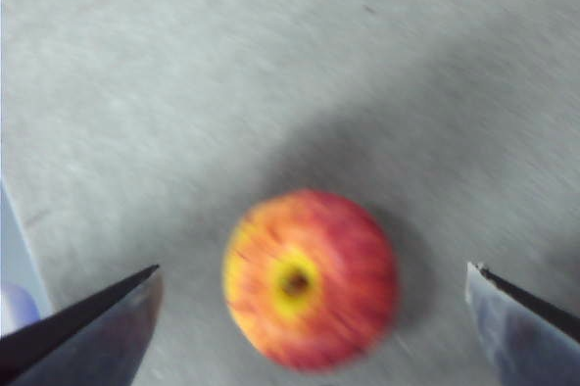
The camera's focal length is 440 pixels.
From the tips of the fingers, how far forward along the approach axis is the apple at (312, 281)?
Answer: Around 2.7 cm.
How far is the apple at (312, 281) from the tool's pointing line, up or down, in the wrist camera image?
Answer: 1.9 cm down.
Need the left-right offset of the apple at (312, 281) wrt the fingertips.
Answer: 0.3 cm to the left.
